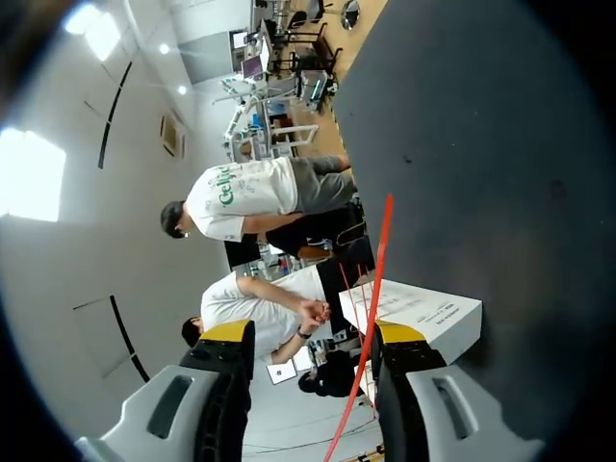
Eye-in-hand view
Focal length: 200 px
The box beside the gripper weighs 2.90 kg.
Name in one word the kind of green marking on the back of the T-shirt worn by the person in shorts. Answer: Lettering
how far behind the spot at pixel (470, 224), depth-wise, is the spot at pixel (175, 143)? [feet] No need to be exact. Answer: 9 feet.
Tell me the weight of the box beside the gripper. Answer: The box beside the gripper weighs 2.90 kg.
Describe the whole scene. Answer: The view is turned on its side and shows a gripper's two jaws near a dark surface, with a box and a long thin red strip in front of them. Several people are in the room behind, along with chairs, desks and equipment. Bright lights shine from the ceiling.
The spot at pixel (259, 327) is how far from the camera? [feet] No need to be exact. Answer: 3 feet.
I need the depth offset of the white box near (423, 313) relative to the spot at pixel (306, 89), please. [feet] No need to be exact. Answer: -6 feet.
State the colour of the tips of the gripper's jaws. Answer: The tips of the gripper's jaws are yellow.
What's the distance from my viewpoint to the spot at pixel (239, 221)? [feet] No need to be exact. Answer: 3 feet.
